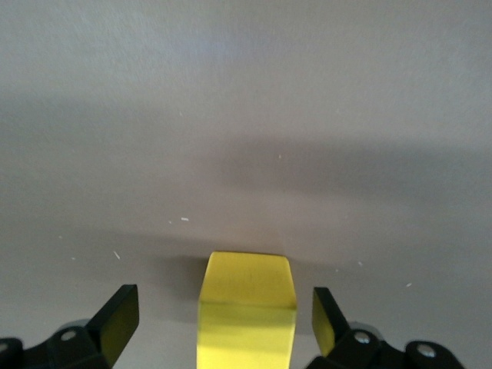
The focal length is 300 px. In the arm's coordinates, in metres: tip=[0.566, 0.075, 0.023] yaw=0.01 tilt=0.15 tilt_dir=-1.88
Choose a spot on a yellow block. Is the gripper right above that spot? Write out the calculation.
Yellow block: at (247, 310)
Spot straight below the gripper: (228, 294)
Gap right in the picture ≈ 0.012 m
Gap up in the picture ≈ 0.005 m (measured parallel to the ground, though from here the point appears below the landing spot)
Picture right, in the arm's axes = (cos(yaw), sin(yaw)) = (cos(0.01), sin(0.01)) = (1.000, 0.010)
Picture up, in the arm's axes = (-sin(yaw), cos(yaw)) = (-0.010, 1.000)
Move = gap right × picture right + gap up × picture up = 0.012 × (1.000, 0.010) + 0.005 × (-0.010, 1.000) = (0.012, 0.005) m
Target = tip + move = (0.566, 0.075) + (0.012, 0.005) = (0.578, 0.080) m
Distance to move = √(0.012² + 0.005²) = 0.013 m
Lined up (within 0.02 m)? 0.013 < 0.02, so yes
